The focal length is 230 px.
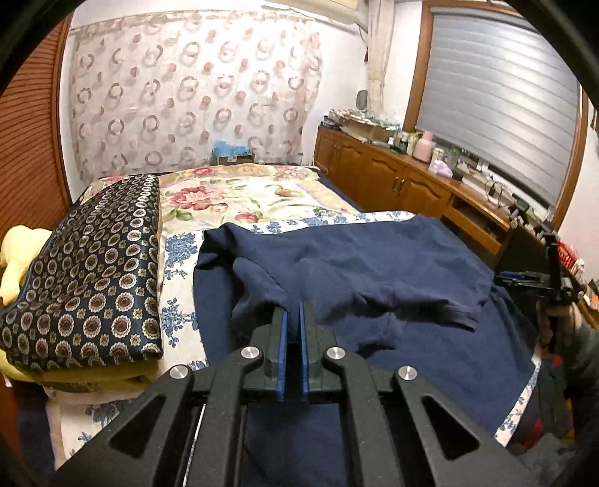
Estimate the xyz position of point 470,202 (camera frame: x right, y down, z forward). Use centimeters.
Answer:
(95.0, -26.8, 96.2)

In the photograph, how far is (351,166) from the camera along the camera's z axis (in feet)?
5.86

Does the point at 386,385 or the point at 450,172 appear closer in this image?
the point at 386,385

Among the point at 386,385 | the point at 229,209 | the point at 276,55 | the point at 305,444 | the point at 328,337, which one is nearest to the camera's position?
the point at 386,385

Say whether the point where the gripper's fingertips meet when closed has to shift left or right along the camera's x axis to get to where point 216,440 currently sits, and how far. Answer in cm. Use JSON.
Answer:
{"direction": "left", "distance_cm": 1.8}

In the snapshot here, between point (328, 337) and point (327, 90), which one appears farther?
point (327, 90)

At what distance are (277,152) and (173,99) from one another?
1070 millimetres

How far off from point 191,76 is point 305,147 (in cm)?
128.7

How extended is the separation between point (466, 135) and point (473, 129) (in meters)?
0.08

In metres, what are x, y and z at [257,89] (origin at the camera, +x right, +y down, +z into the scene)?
(-0.312, -1.377, 1.588)

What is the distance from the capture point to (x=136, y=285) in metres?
0.14

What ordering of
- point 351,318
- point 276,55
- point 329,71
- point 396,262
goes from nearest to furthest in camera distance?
1. point 351,318
2. point 396,262
3. point 276,55
4. point 329,71

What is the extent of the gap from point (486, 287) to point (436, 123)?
1757 mm

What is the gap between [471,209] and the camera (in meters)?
1.05

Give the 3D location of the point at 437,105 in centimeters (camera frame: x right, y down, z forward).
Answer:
(115.5, -118.8, 132.3)

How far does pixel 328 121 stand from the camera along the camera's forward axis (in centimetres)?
193.4

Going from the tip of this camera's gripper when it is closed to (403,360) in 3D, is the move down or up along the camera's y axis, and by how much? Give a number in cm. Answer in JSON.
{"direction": "down", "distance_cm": 7.6}

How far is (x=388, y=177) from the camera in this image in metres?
1.47

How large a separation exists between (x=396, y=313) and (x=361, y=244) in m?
0.13

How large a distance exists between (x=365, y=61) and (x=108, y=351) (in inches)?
105.10

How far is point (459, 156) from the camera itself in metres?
1.26

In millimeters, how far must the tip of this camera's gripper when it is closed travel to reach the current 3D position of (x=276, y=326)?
31

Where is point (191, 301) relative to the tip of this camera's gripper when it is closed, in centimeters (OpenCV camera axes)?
(-11.0, 1.8, 9.9)

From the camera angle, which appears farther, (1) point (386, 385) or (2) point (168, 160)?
(2) point (168, 160)

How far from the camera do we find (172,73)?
1.21m

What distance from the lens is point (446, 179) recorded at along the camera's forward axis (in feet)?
3.91

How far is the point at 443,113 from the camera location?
4.269ft
